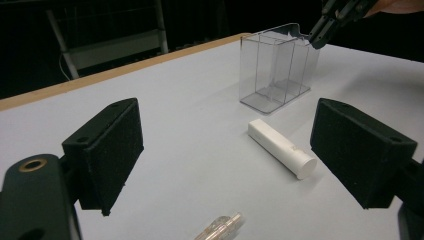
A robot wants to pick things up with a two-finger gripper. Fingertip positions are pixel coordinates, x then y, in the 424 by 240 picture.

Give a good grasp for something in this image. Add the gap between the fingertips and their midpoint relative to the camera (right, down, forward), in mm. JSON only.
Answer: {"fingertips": [[263, 165], [300, 147]], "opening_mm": 57, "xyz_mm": [81, 41, 250]}

